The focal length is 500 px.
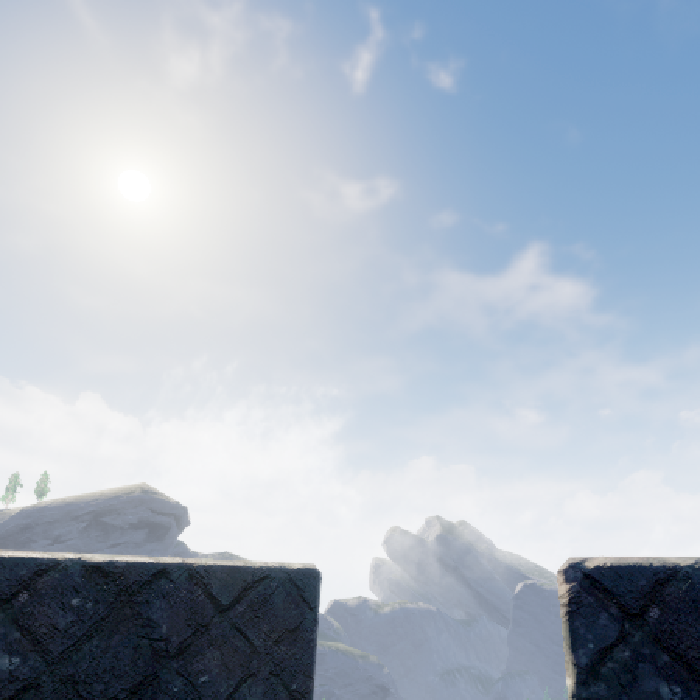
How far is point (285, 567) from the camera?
215 centimetres

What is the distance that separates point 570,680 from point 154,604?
152 centimetres

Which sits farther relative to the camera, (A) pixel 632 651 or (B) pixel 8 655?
(B) pixel 8 655

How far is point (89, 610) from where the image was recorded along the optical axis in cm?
183

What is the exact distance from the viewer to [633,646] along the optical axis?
128 cm

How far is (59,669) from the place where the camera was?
1.73 metres

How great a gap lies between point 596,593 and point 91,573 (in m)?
1.79

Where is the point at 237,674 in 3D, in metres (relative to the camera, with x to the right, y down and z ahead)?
(-0.44, 1.31, 1.89)

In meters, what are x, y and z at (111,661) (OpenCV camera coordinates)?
(-0.86, 1.16, 1.78)

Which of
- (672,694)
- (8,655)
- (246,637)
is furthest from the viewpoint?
(246,637)

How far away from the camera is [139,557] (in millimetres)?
1989

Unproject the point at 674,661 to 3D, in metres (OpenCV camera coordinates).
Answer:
(0.92, 0.90, 1.23)

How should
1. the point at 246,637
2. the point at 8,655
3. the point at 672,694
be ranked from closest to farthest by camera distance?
1. the point at 672,694
2. the point at 8,655
3. the point at 246,637

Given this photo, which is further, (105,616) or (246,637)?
(246,637)

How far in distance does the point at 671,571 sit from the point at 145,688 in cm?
186

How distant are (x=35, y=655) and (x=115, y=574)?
1.09 ft

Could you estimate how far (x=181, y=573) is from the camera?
1.98m

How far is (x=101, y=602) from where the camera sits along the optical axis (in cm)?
185

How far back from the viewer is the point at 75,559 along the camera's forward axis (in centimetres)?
190

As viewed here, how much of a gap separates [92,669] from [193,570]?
45 cm

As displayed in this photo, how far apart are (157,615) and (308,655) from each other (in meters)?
0.64

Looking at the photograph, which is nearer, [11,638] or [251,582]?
[11,638]

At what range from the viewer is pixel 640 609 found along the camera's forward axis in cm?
132
